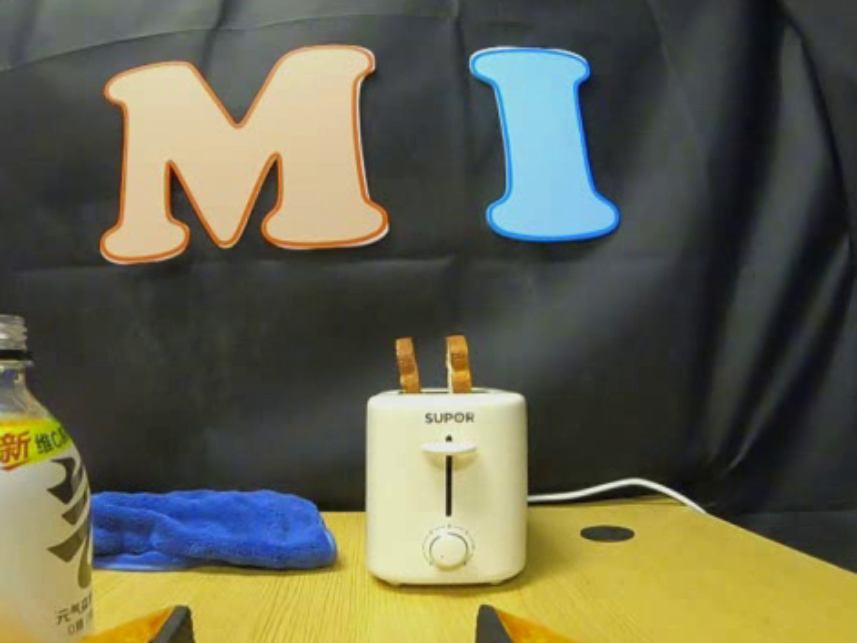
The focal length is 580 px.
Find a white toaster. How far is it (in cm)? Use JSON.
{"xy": [441, 436], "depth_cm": 41.5}
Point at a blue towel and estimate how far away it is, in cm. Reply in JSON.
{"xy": [157, 530], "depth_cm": 47.5}
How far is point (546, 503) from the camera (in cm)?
67.4
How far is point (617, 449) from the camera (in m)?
0.65
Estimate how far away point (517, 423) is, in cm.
41.6
